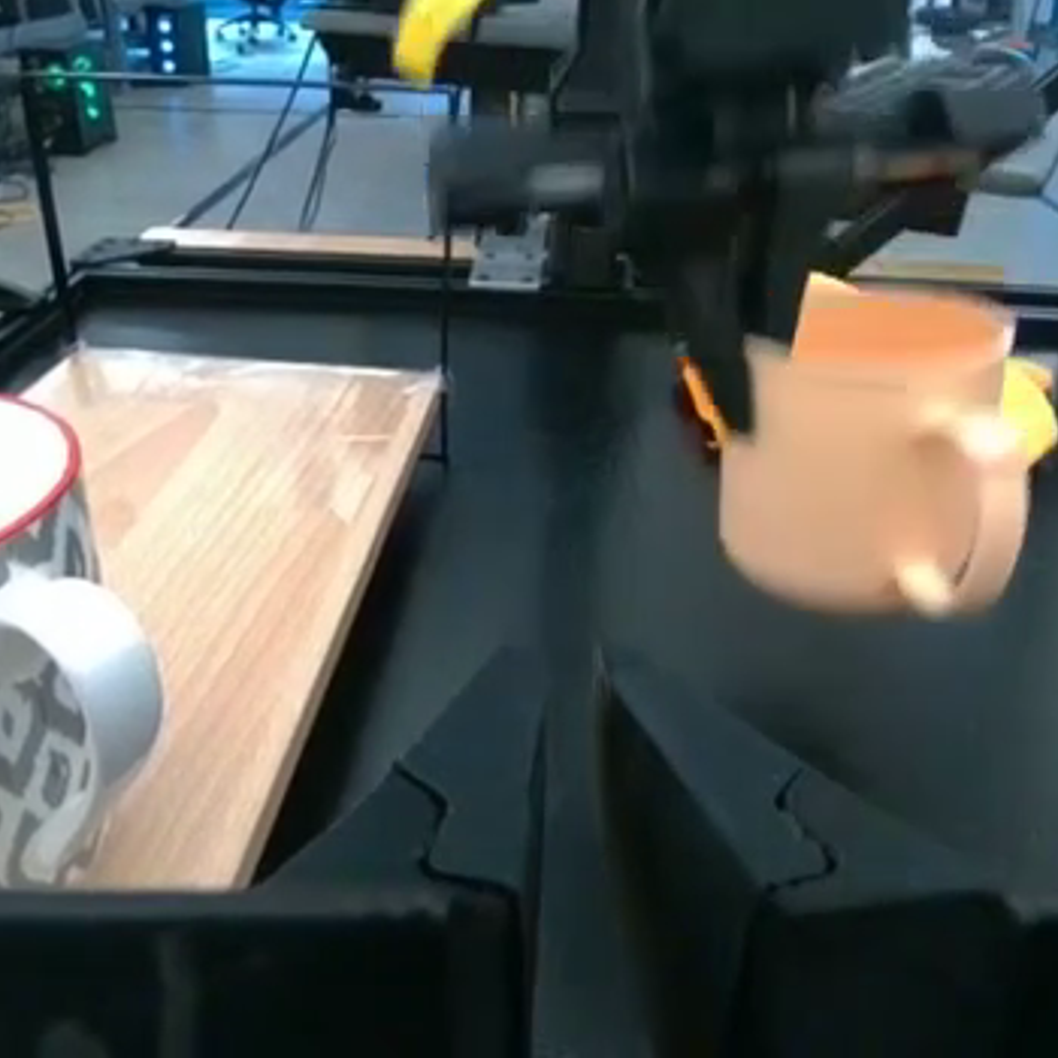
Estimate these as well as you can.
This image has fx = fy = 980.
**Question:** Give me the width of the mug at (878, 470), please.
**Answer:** Something like 83 mm.

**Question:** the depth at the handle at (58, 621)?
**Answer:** It's 173 mm away.

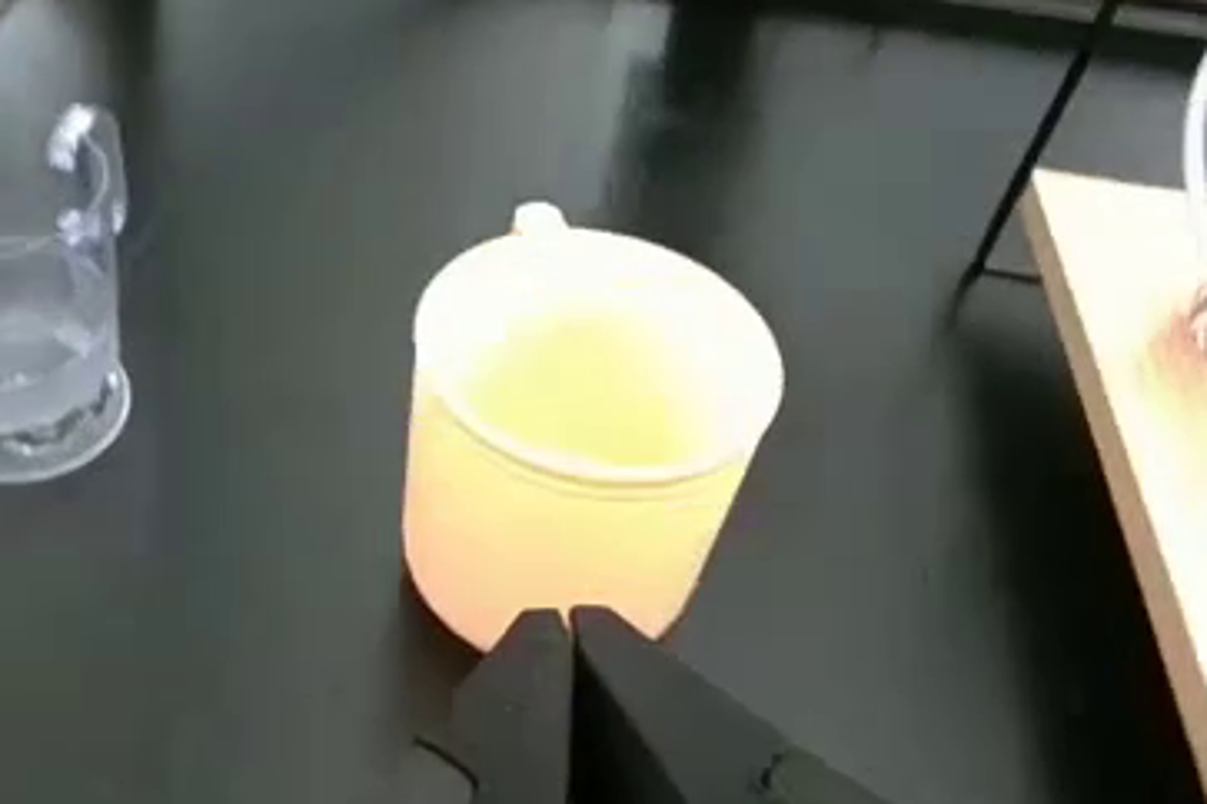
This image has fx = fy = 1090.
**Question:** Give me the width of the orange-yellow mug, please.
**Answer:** Something like 79 mm.

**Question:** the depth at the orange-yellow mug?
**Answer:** It's 284 mm away.

